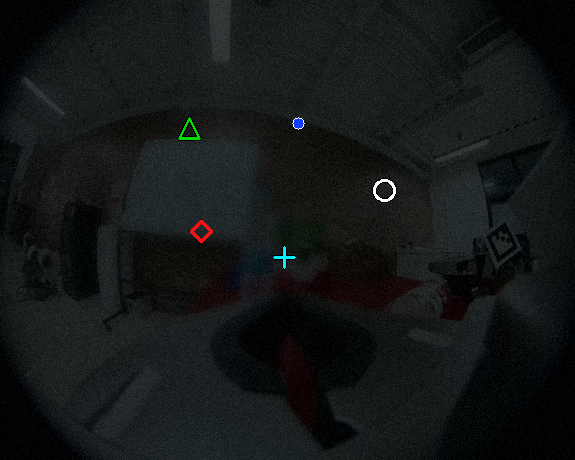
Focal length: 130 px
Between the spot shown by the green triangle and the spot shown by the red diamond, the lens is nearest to the spot shown by the red diamond.
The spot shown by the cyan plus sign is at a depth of 1.42 metres.
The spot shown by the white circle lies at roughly 1.96 metres from the camera.
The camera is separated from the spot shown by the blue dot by 1.63 metres.
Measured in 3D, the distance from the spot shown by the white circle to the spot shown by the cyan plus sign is 1.97 metres.
